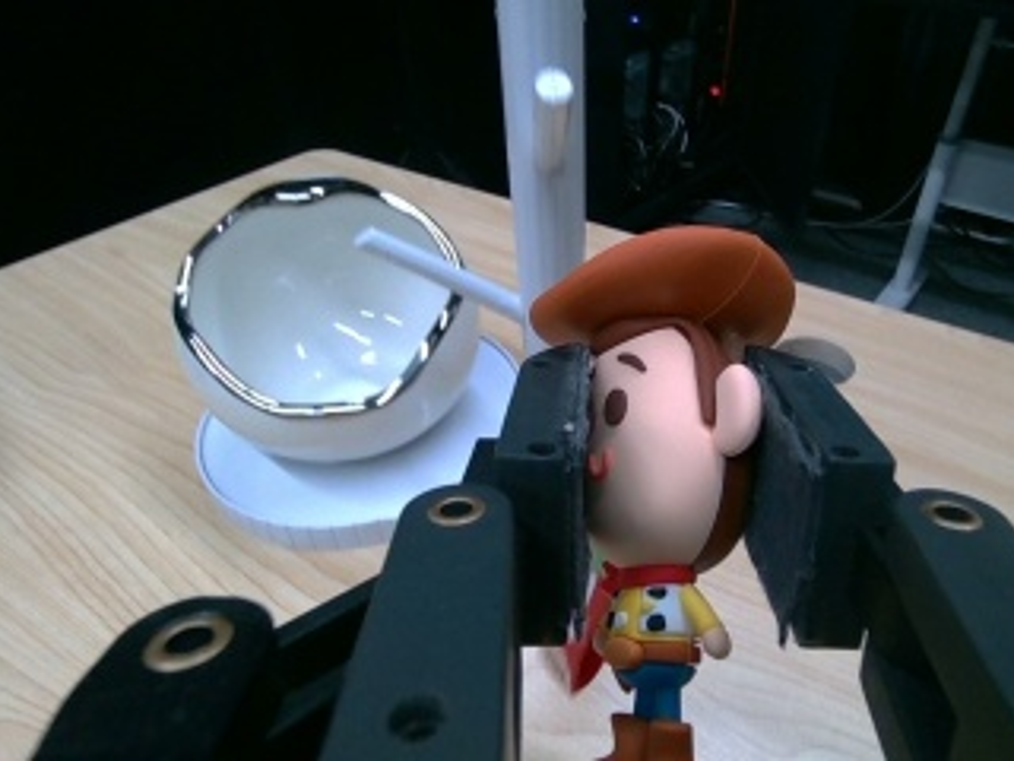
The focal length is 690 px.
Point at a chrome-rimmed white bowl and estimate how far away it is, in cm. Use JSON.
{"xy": [324, 340], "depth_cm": 36.1}
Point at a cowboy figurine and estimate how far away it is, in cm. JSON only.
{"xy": [679, 296], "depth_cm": 10.0}
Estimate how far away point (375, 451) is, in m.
0.313
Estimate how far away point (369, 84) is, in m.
1.390
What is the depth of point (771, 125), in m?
1.786
